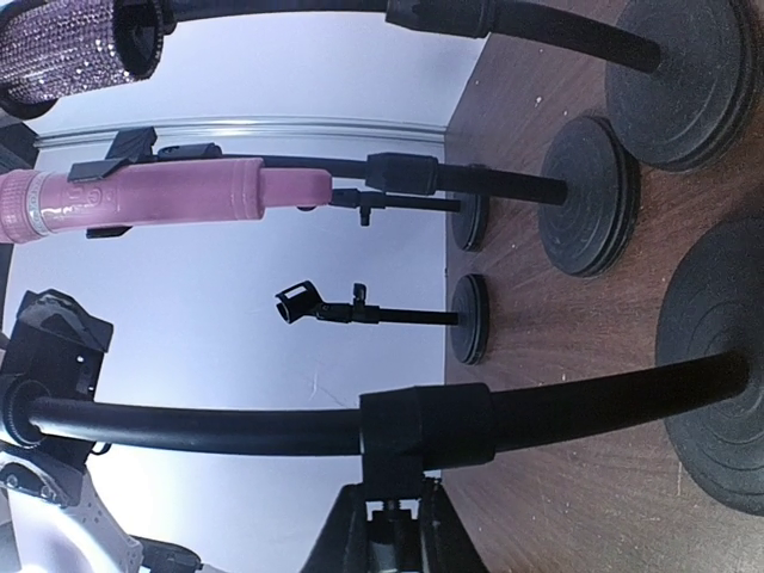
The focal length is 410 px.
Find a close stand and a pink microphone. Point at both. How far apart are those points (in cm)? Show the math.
Close stand: at (301, 301), depth ≈ 47.1 cm
Pink microphone: at (219, 190), depth ≈ 18.0 cm
Offset in the image plane ≈ 6.9 cm
Depth offset = 47.1 − 18.0 = 29.1 cm
Total distance = √(offset in the image plane² + depth offset²) = √(6.9² + 29.1²) = 29.9 cm
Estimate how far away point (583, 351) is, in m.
0.25
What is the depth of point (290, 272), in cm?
69.5
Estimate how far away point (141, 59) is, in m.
0.11
